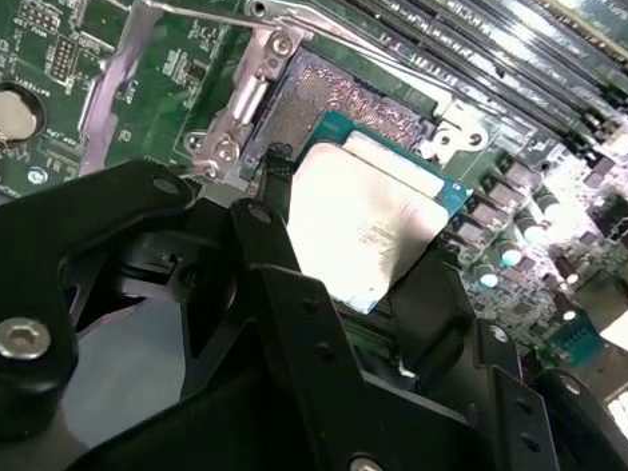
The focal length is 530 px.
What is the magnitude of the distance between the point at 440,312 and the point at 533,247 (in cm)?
12.3

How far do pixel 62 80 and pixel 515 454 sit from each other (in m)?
0.196

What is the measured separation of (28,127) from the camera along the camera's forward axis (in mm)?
202

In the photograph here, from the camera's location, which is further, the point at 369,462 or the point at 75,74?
the point at 75,74

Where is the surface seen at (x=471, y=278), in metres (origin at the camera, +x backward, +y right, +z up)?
(-0.244, 0.072, -0.020)

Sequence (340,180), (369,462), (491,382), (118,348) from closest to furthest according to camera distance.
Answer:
(369,462) < (491,382) < (340,180) < (118,348)

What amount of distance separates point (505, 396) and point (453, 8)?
0.138 metres

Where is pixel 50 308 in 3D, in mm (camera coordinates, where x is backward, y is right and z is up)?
(-66, -33, -9)

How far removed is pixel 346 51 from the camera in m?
0.189

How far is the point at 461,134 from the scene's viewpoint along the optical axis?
0.205 metres

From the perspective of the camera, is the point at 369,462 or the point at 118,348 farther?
the point at 118,348

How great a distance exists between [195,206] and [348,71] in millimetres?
104

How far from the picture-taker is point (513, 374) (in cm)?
10.5

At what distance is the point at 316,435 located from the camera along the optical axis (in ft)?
0.204

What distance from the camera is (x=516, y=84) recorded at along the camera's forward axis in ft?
0.636

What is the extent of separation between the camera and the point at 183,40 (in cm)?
19.0

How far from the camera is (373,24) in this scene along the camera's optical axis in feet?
0.604

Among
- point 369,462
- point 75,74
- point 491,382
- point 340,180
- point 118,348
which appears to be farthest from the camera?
point 118,348

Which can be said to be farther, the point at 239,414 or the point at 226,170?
the point at 226,170

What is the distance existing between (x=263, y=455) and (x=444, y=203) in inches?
3.80

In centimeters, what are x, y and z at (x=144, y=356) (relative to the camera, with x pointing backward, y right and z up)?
(-23.5, -7.6, -5.5)

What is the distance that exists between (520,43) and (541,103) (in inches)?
0.97

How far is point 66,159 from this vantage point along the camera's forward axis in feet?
0.708
